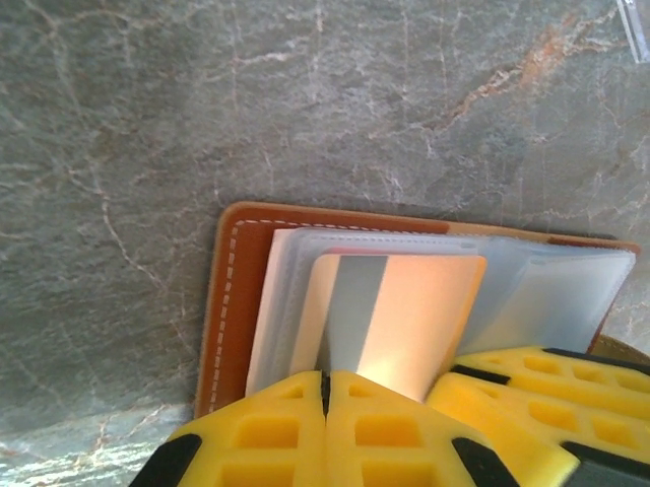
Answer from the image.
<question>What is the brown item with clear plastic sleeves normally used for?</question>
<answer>Holding cards</answer>
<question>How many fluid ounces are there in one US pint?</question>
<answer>There are 16 US fluid ounces in one US pint.</answer>
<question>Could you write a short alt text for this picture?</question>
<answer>Yellow gripper fingers reach toward an open brown card holder with clear sleeves on a grey, veined stone-look surface.</answer>
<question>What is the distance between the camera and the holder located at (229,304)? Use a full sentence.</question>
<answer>The holder located at (229,304) is at a depth of 0.084 m.</answer>
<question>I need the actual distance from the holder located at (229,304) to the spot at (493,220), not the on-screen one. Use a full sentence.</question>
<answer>The Euclidean distance from the holder located at (229,304) to the spot at (493,220) measures 0.078 m.</answer>
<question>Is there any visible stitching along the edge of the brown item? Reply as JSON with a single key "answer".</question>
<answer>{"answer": "yes"}</answer>
